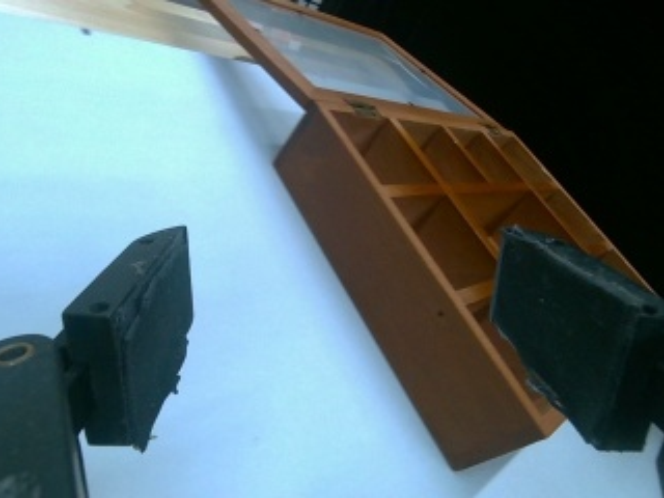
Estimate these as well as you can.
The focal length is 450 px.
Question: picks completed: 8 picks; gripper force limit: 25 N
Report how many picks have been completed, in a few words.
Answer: 8 picks

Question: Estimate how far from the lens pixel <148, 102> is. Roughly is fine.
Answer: Close to 250 mm.

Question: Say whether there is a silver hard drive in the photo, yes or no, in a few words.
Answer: No, there isn't one.

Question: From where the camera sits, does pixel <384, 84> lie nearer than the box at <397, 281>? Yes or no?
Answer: No.

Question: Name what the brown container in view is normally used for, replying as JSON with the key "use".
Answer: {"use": "storing and organizing small items"}

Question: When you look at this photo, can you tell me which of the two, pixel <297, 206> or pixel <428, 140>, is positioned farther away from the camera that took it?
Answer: I'd go with pixel <428, 140>.

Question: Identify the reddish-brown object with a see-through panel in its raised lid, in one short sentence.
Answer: It is a wooden box with compartments.

